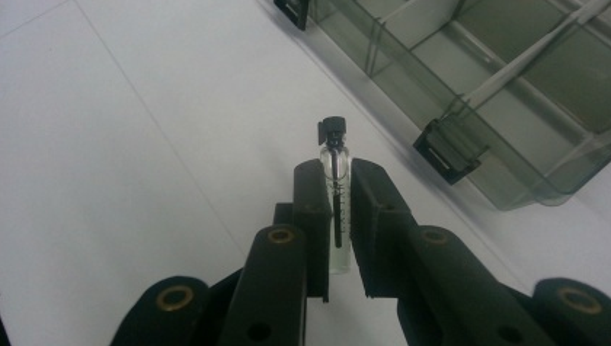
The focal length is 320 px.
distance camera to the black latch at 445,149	13.4 cm.
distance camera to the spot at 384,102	17.0 cm.
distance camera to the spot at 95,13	20.0 cm.
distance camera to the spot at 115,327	14.4 cm.
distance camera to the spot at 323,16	17.0 cm.
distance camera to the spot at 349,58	17.8 cm.
